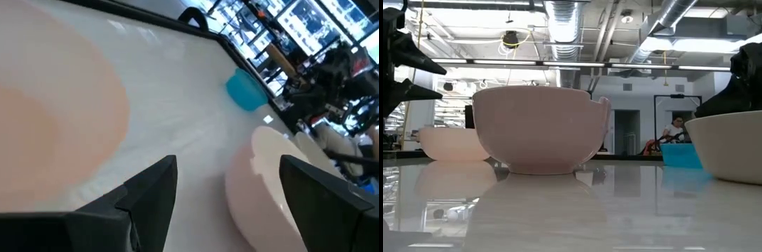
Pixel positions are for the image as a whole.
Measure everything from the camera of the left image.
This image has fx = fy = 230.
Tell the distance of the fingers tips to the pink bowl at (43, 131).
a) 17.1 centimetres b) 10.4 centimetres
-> a)
